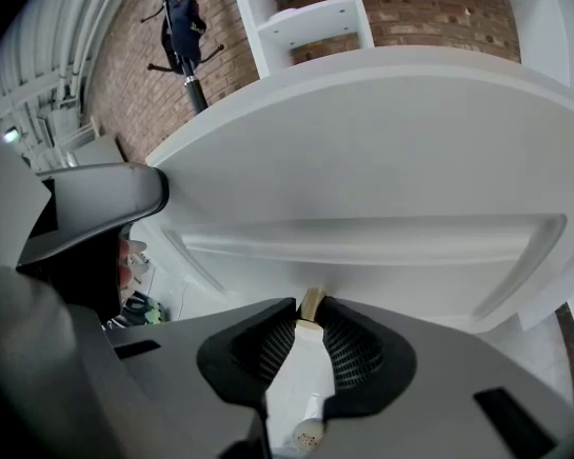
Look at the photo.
- What's the distance to point (x=239, y=86) from the camera position?
1: 617 mm 2: 871 mm
- 1: 617 mm
- In terms of distance to the camera, which is greater: point (x=206, y=97) or point (x=282, y=315)?
1: point (x=206, y=97) 2: point (x=282, y=315)
- 1: point (x=206, y=97)
- What's the camera depth reading for point (x=176, y=123)?
1: 215 mm 2: 883 mm 3: 436 mm 4: 106 mm
- 2: 883 mm
- What depth would a depth sensor at the camera report for point (x=220, y=323)?
1: 253 mm 2: 71 mm 3: 134 mm 4: 38 mm
- 2: 71 mm
- Distance of point (x=239, y=86) relative to point (x=256, y=322)?
1: 958 mm 2: 252 mm 3: 129 mm 4: 491 mm
- 1: 958 mm
- What's the camera's distance to point (x=236, y=326)?
1: 196 mm 2: 328 mm 3: 117 mm 4: 70 mm
- 4: 70 mm
